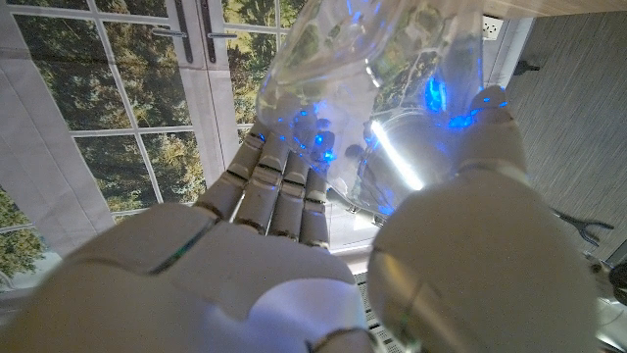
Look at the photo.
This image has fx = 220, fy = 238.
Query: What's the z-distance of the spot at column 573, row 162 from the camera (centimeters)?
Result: 127.6 centimeters
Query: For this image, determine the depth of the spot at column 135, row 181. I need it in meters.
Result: 0.538 meters
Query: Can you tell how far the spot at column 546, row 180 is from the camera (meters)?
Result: 1.404 meters
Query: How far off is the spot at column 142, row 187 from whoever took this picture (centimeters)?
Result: 54.9 centimeters
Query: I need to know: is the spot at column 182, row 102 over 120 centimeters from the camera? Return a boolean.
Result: False
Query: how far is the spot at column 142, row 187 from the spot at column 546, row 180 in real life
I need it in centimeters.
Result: 208.6 centimeters
